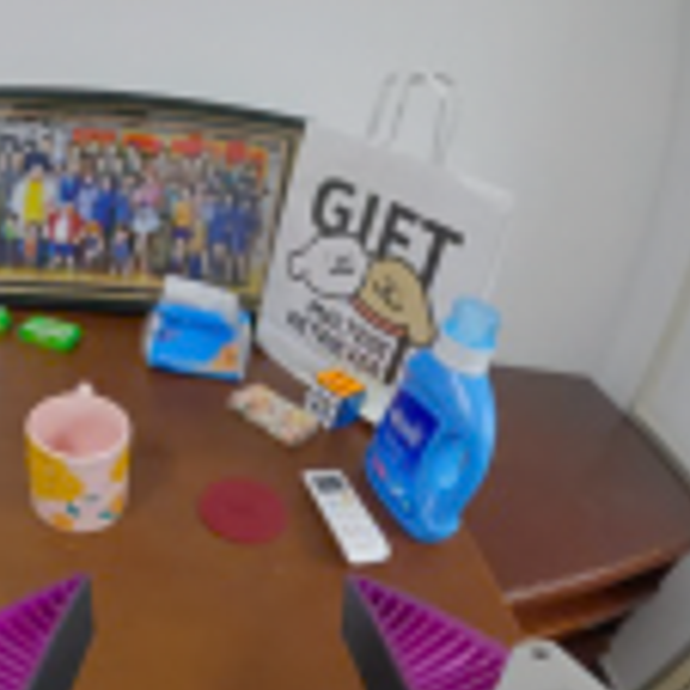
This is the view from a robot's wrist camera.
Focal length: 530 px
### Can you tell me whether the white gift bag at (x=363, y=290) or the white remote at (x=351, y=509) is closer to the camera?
white remote

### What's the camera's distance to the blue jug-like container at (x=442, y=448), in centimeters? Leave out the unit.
54.6

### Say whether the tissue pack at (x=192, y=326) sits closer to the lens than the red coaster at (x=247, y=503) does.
no

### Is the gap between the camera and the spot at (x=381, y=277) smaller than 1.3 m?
yes

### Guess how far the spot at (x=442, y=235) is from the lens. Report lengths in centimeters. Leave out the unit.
62.0

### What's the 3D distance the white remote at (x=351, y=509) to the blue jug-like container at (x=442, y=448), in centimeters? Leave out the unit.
11.5

